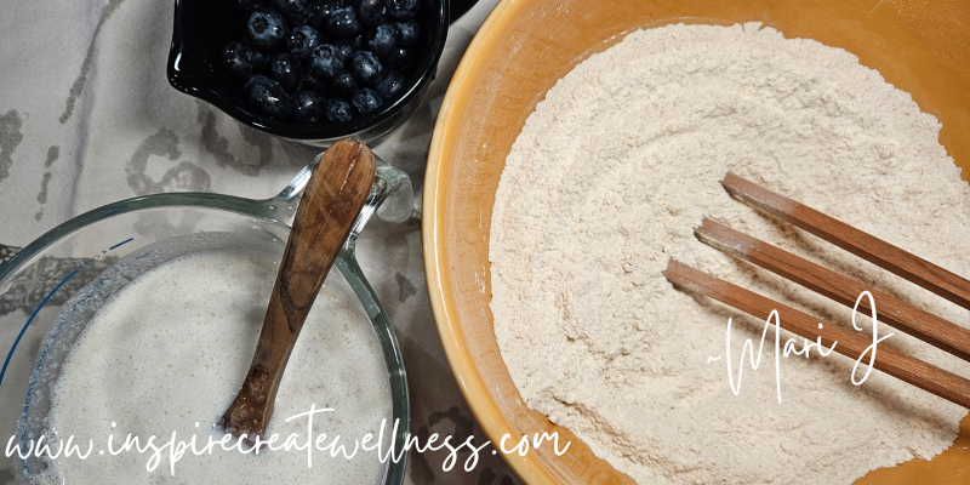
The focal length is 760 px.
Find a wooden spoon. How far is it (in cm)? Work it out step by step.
Pixel: (302, 275)
Endpoints: (239, 435), (355, 142)
Apparent size = √((355 - 239)² + (435 - 142)²) = 315 px
True size ≈ 11.6 cm
Depth = focal length · true size / apparent size = 760 · 11.6 / 315 = 28.0 cm
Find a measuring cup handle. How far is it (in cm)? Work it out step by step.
Pixel: (378, 201)
Endpoints: (270, 199), (420, 198)
Apparent size = √((420 - 270)² + (199 - 198)²) = 150 px
True size ≈ 6.0 cm
Depth = focal length · true size / apparent size = 760 · 6.0 / 150 = 30.4 cm
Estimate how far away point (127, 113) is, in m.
0.380
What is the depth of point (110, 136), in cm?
38.0
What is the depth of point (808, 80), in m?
0.339
